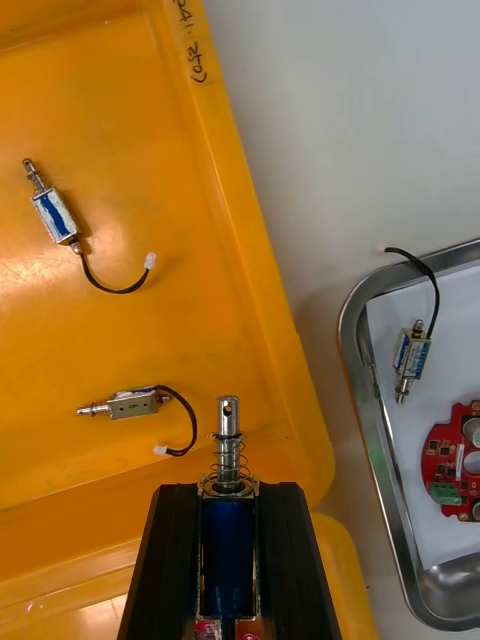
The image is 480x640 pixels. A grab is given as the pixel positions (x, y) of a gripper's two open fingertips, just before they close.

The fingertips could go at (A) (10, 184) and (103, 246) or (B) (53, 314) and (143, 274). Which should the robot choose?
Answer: A

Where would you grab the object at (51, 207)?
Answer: [[59, 262], [98, 207]]

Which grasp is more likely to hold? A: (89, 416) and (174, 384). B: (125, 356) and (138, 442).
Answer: B

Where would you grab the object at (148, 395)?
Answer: [[86, 385], [209, 430]]

